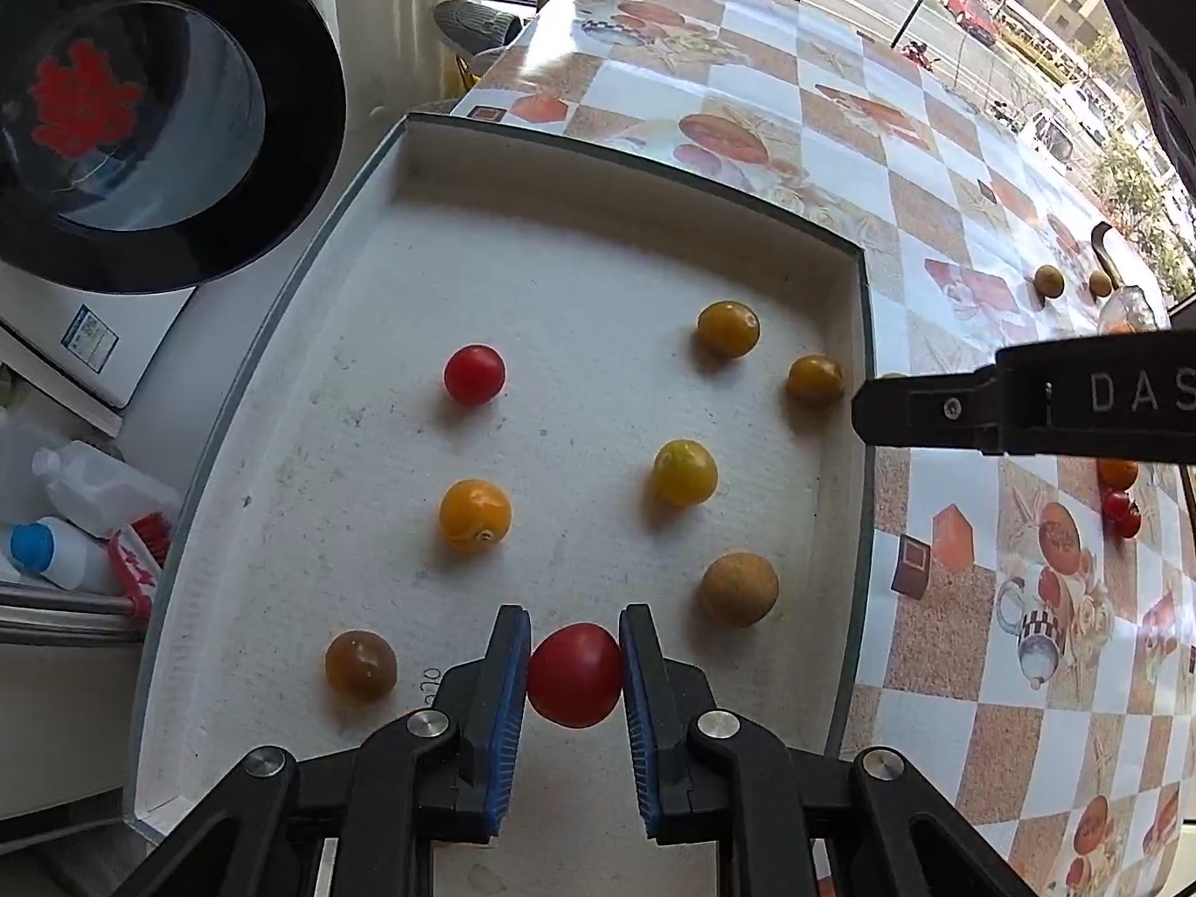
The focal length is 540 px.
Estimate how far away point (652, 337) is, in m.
0.202
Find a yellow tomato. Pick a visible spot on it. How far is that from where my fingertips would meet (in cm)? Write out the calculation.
Where the fingertips would meet: pixel (574, 622), depth ≈ 13.1 cm
Yellow tomato: pixel (475, 513), depth ≈ 15.4 cm
Forward = object depth − fingertip depth = 15.4 − 13.1 = 2.3 cm
Right of the fingertips ≈ -2.9 cm
Down from the fingertips ≈ -2.6 cm
Distance = √(forward² + right² + down²) = √(2.3² + (-2.9)² + (-2.6)²) = 4.5 cm
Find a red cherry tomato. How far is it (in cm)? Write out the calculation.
Pixel: (475, 375)
Edges: (452, 397), (496, 352)
Size in pixels = √((496 − 452)² + (397 − 352)²) = 63 px
Actual size ≈ 2.1 cm
Distance = focal length × actual size ÷ size in pixels = 540 × 2.1 ÷ 63 = 18.0 cm
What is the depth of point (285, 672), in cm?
15.0
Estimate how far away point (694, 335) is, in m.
0.205
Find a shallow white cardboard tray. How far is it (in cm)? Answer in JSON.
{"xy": [562, 253], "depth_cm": 20.8}
